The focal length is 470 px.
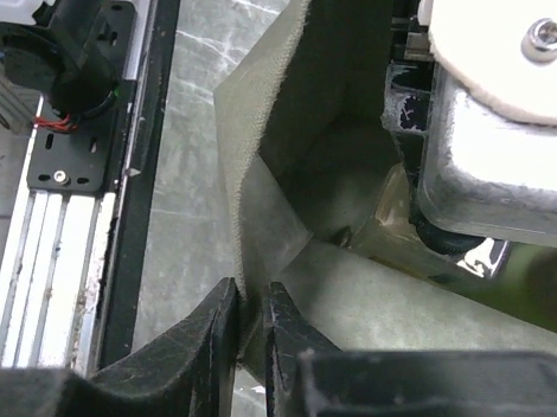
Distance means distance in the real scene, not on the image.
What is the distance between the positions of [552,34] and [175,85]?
0.41 m

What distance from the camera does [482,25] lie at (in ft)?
0.24

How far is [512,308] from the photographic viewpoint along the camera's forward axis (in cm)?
26.4

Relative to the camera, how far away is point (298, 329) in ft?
0.32

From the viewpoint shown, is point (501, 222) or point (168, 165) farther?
point (168, 165)

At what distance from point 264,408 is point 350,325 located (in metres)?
0.23

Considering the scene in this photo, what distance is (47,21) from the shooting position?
308 mm

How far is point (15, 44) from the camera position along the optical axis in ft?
1.05

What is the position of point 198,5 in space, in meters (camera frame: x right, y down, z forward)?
(-0.081, -0.204, 0.477)

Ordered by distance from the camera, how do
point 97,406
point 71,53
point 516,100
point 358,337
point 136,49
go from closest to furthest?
point 97,406, point 516,100, point 358,337, point 71,53, point 136,49

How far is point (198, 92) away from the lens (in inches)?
17.61

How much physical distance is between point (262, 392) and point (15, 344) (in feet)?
0.69

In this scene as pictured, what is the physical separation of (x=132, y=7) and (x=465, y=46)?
46.1 cm

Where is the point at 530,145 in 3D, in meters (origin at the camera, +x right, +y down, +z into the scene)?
(0.038, -0.009, 0.071)

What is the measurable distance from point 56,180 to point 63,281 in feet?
0.29

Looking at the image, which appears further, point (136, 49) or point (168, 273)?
point (136, 49)

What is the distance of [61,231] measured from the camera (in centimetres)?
40.8

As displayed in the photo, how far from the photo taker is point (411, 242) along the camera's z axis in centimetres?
23.6

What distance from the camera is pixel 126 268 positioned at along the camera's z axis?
40.5 cm

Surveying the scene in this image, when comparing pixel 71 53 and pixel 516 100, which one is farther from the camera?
pixel 71 53

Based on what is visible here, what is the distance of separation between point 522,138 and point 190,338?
0.07m

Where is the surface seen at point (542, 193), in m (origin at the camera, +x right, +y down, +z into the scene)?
(0.039, -0.002, 0.070)

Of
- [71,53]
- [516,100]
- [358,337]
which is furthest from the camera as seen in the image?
[71,53]
